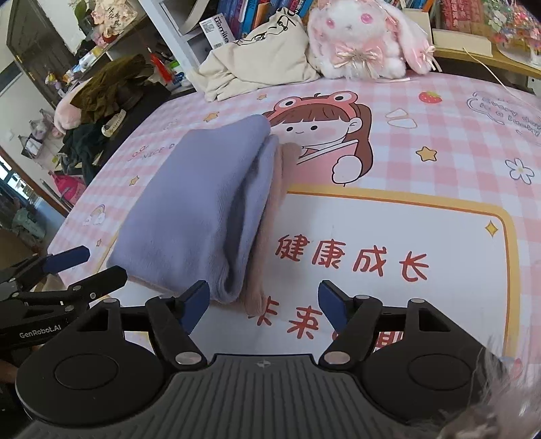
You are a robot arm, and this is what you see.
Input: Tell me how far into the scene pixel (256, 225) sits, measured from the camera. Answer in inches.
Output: Roughly 8.3 inches from the viewpoint.
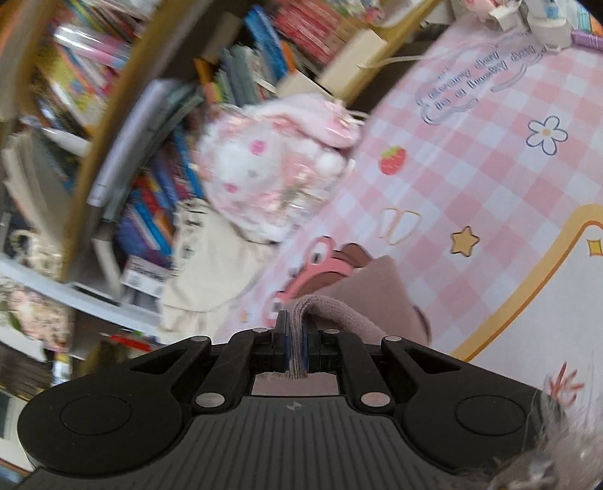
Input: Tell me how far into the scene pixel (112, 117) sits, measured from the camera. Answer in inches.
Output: Roughly 12.3 inches from the viewpoint.
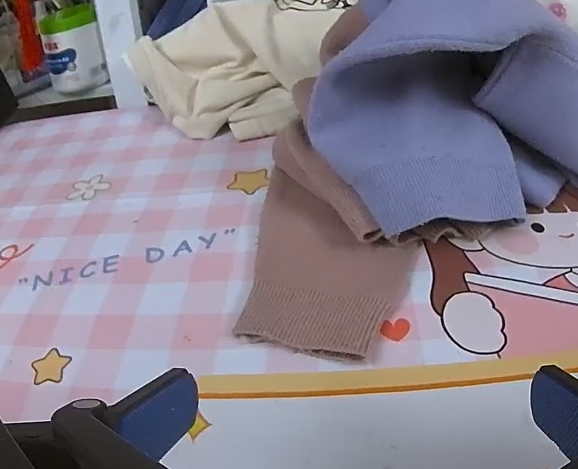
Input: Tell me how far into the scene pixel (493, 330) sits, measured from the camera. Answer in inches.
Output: Roughly 9.8 inches from the viewpoint.
